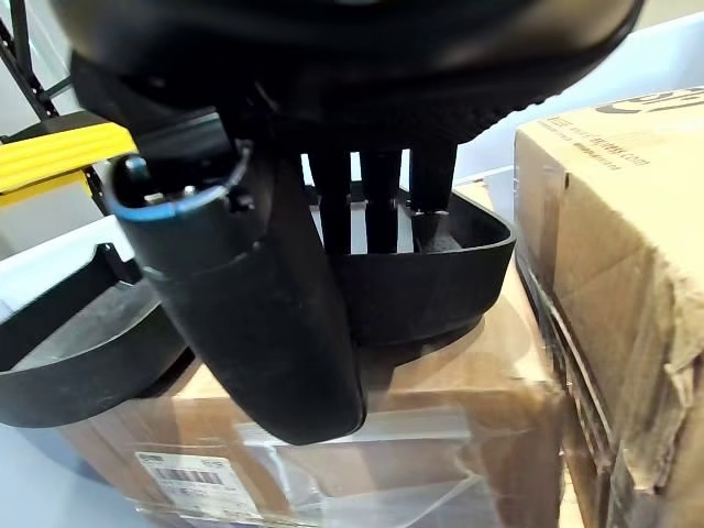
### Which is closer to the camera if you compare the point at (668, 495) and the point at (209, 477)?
the point at (668, 495)

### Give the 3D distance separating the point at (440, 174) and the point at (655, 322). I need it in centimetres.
7 cm

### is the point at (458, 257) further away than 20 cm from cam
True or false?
false

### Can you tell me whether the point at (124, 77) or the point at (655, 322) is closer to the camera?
the point at (124, 77)

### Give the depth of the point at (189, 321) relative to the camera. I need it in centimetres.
7 cm

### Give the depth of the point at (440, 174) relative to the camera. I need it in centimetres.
10 cm

